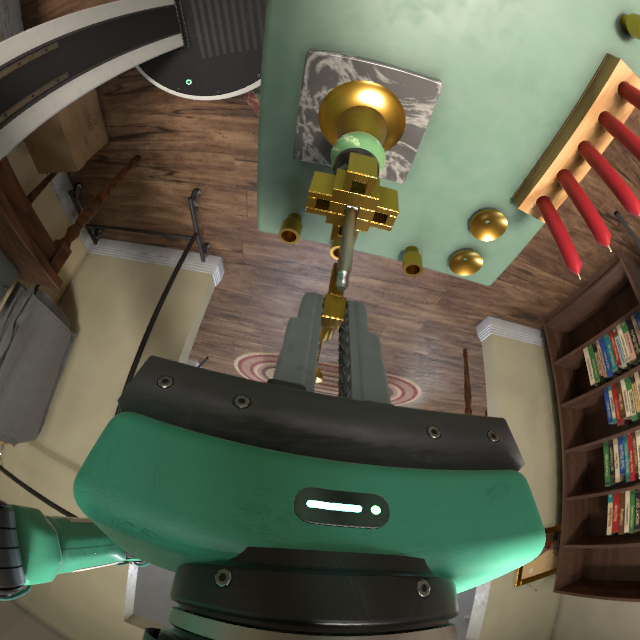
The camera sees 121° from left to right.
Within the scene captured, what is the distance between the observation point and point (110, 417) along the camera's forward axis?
46.91 inches

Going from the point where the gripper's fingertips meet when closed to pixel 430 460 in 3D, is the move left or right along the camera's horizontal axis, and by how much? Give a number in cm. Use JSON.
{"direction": "right", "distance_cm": 2.1}

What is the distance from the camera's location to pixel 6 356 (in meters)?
0.766

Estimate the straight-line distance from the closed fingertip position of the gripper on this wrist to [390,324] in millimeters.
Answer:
2012

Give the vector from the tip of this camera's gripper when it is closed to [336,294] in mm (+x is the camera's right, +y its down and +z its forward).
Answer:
(2, -9, -5)

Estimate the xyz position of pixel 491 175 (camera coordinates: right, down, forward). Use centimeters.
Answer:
(20.5, -17.2, 29.4)

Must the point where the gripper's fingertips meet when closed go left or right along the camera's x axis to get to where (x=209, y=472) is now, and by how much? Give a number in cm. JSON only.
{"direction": "left", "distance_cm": 2.8}

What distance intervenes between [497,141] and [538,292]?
5.671ft

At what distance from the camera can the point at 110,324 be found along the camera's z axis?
1427mm

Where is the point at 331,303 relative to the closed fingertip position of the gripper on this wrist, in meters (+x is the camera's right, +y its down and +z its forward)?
(0.000, -0.004, -0.009)

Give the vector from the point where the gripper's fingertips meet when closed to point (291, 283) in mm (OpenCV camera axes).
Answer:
(-184, -223, 1711)

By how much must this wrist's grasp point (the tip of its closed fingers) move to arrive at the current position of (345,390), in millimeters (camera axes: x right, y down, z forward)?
(3, 30, -57)

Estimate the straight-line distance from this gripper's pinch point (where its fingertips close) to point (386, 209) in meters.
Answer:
0.070

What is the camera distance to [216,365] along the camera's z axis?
3.453m

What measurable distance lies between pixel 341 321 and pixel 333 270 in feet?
0.102

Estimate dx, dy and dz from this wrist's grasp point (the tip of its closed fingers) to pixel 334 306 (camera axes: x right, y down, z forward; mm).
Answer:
(1, -3, -10)

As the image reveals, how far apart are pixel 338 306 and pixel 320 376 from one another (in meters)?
0.087

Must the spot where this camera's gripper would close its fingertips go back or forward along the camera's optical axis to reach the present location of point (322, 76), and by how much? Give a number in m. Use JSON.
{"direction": "forward", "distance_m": 0.055}

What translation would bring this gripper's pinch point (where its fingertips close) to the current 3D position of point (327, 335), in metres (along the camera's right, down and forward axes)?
(-0.002, 0.013, 0.002)

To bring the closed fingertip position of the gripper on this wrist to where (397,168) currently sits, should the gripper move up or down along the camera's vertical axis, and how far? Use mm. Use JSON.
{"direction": "up", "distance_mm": 162}
